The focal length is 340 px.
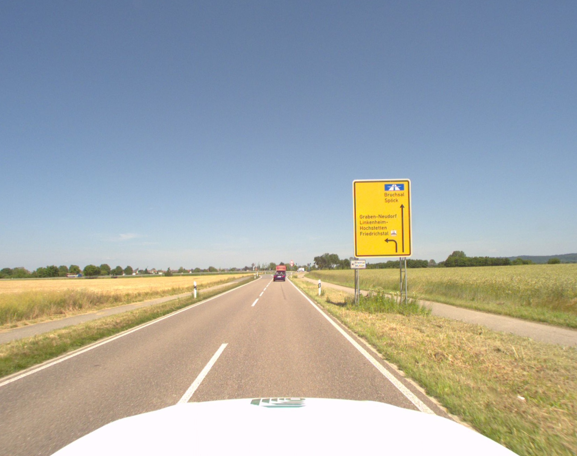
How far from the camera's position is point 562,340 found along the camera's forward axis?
8.05 m

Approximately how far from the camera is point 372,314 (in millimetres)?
11351

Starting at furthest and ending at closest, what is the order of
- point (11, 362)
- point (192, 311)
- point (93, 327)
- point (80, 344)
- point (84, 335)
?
point (192, 311) > point (93, 327) > point (84, 335) > point (80, 344) > point (11, 362)

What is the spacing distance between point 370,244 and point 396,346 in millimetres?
7328

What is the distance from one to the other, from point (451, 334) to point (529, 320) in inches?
207

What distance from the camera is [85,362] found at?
553cm

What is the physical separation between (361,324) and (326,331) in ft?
3.69

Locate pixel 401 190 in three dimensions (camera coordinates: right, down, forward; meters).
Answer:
(4.40, -1.41, 13.65)

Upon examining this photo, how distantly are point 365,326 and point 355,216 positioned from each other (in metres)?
5.88

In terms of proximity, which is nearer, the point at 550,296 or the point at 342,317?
the point at 342,317

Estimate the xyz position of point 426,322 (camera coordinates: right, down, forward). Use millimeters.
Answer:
(4363, 2977, 10600)

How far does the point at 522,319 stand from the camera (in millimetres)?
11690

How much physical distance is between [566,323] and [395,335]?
6799 millimetres

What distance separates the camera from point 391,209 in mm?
13569

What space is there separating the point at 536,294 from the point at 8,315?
22781 mm

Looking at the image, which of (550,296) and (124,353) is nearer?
(124,353)

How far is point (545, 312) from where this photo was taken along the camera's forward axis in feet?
38.6

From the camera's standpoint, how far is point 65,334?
862 cm

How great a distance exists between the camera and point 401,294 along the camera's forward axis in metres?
23.2

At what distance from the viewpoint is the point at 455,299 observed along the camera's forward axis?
1766cm

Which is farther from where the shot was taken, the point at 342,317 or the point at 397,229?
the point at 397,229

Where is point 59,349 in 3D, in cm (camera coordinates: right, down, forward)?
(-473, 246, 649)

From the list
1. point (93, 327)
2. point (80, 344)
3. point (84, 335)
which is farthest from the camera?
point (93, 327)
